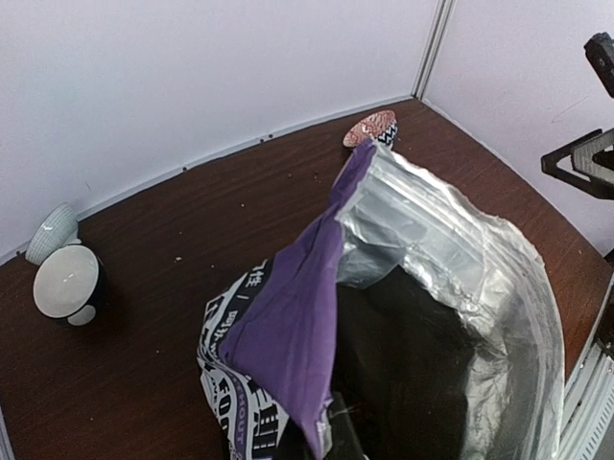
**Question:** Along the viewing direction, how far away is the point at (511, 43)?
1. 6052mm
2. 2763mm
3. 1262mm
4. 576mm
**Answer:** 4.

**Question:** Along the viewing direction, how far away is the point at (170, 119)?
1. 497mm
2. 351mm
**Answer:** 1.

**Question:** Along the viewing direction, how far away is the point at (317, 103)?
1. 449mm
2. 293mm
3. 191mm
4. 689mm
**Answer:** 4.

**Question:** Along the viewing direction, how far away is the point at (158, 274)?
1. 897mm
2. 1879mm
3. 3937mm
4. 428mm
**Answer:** 4.

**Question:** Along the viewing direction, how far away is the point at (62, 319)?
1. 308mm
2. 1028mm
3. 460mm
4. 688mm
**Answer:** 1.

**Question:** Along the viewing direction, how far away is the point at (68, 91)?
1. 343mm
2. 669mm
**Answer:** 1.

